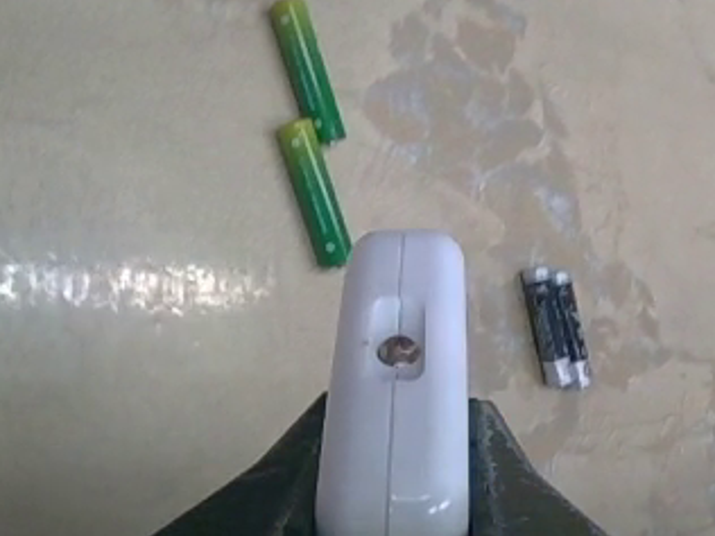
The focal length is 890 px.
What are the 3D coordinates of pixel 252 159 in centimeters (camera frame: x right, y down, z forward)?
(-2.9, -3.0, 25.1)

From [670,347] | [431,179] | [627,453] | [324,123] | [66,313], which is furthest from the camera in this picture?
[670,347]

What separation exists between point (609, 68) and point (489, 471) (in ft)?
0.937

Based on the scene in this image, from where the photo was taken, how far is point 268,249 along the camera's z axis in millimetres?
250

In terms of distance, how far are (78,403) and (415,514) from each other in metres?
0.141

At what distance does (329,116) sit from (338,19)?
3.7cm

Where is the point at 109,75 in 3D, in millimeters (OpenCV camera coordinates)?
(-62, -49, 230)

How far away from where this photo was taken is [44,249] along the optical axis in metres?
0.215

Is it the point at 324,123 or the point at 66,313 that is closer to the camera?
the point at 66,313

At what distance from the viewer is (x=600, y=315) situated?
0.332m

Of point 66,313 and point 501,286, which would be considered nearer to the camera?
point 66,313

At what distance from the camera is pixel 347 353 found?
0.108 meters

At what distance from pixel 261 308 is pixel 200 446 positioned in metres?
0.040

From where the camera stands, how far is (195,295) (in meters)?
0.236

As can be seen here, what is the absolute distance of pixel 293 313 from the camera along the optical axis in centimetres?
25.2

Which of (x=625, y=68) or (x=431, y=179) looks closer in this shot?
(x=431, y=179)

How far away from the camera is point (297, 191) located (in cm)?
25.6

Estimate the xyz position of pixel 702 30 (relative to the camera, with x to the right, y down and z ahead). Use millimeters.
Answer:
(164, -113, 404)

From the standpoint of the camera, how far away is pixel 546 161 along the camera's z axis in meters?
0.325

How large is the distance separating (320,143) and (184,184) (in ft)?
0.148

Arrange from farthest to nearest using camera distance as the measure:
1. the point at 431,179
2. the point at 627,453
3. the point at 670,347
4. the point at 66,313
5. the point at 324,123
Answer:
the point at 670,347 → the point at 627,453 → the point at 431,179 → the point at 324,123 → the point at 66,313

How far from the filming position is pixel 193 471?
0.229m

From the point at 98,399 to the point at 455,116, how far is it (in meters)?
0.151
